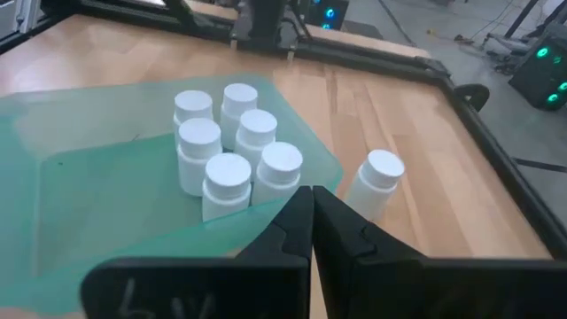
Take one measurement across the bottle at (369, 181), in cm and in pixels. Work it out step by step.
Physical size ≈ 3.8 cm
Opposite edges: (356, 174), (393, 193)
Size in pixels = √((393 − 356)² + (193 − 174)²) = 42 px
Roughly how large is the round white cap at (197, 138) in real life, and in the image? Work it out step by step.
Physical size ≈ 3.4 cm
Opposite edges: (179, 138), (220, 138)
Size in pixels = 220 − 179 = 41 px
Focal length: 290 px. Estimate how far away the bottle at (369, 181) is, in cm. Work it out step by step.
Distance from the camera = focal length × physical size ÷ size in pixels = 290 × 3.8 ÷ 42 = 26.2 cm
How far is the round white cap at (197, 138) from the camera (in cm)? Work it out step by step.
Distance from the camera = focal length × physical size ÷ size in pixels = 290 × 3.4 ÷ 41 = 24.0 cm
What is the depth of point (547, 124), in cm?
259.9
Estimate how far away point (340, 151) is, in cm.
38.5
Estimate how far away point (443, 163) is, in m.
0.409
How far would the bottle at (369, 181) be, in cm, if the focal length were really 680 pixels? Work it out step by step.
Distance from the camera = focal length × physical size ÷ size in pixels = 680 × 3.8 ÷ 42 = 61.5 cm
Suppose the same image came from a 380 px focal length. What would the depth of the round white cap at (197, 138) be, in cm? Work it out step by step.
Distance from the camera = focal length × physical size ÷ size in pixels = 380 × 3.4 ÷ 41 = 31.5 cm
